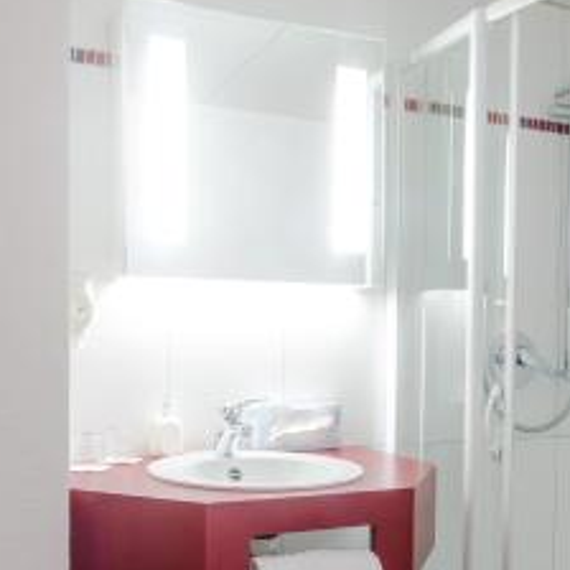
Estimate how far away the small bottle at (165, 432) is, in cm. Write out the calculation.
Endpoints: (165, 401), (167, 456)
Physical size ≈ 13.8 cm
Size in the image = √((167 - 165)² + (456 - 401)²) = 55 px
Focal length ≈ 690 px
Distance = focal length · physical size / size in the image = 690 · 13.8 / 55 = 173.1 cm
